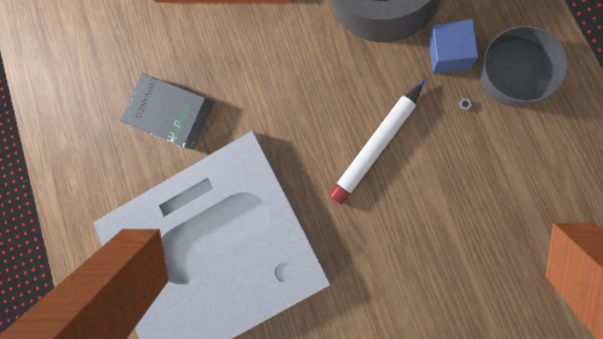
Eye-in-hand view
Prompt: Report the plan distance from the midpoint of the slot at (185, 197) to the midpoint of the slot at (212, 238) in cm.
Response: approximately 4 centimetres

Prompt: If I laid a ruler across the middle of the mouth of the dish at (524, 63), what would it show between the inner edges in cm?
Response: approximately 6 centimetres

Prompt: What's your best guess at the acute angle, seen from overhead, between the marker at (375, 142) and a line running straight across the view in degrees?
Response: approximately 52 deg

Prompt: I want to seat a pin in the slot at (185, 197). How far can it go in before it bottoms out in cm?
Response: approximately 1 centimetre

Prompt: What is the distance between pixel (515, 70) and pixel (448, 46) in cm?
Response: approximately 7 centimetres

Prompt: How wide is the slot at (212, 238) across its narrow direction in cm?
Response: approximately 5 centimetres

